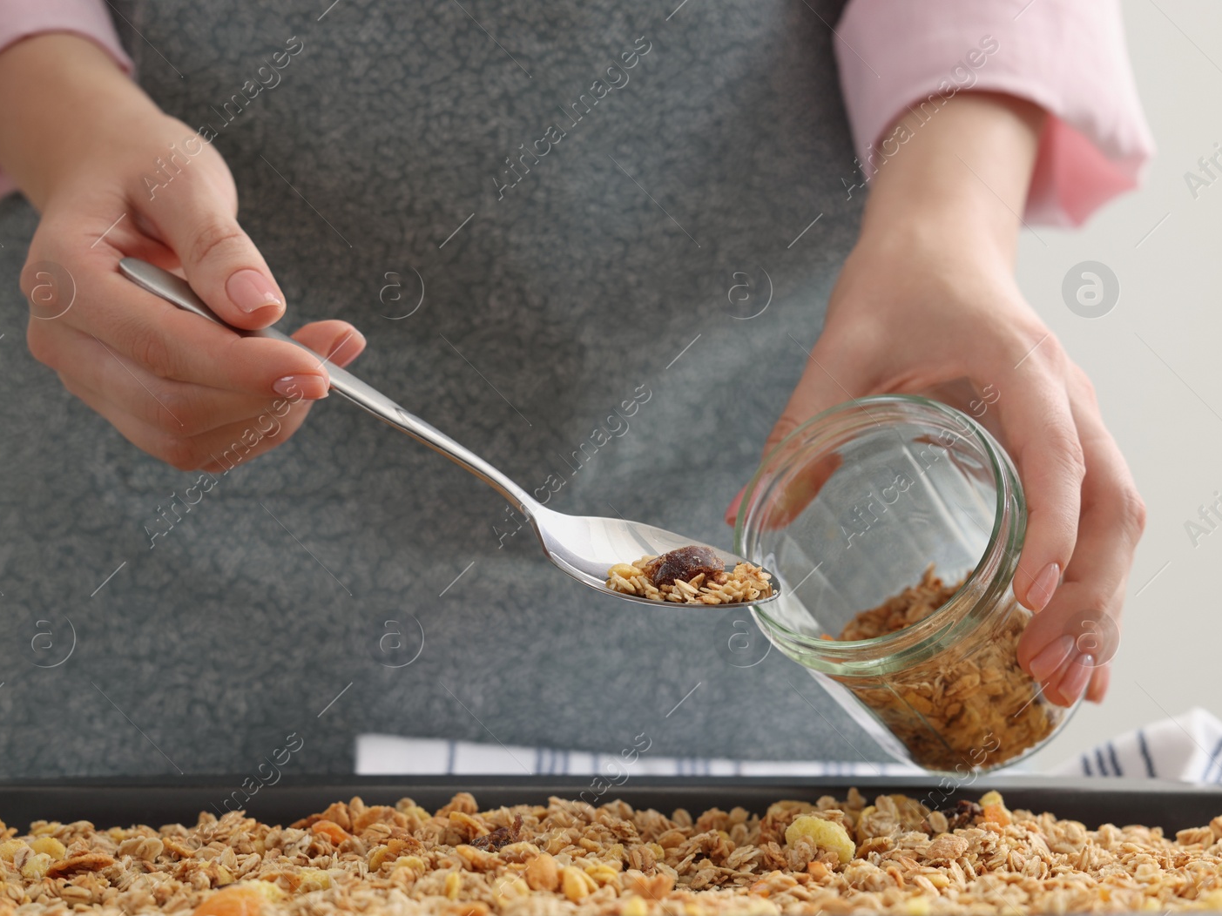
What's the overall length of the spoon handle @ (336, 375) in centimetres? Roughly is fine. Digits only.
12
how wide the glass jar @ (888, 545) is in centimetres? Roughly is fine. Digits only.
7
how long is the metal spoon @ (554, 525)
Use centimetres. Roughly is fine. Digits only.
19
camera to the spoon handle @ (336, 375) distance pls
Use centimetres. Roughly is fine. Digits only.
38
